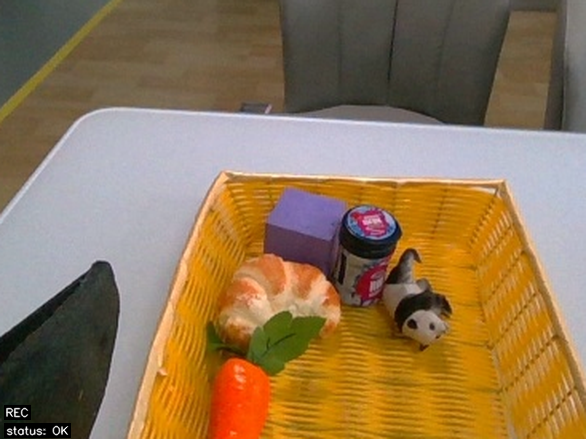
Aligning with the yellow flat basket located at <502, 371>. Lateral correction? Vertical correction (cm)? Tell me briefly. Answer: 14 centimeters to the right and 32 centimeters down should do it.
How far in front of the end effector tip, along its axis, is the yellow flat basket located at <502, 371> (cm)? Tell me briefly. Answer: About 26 centimeters, forward only.
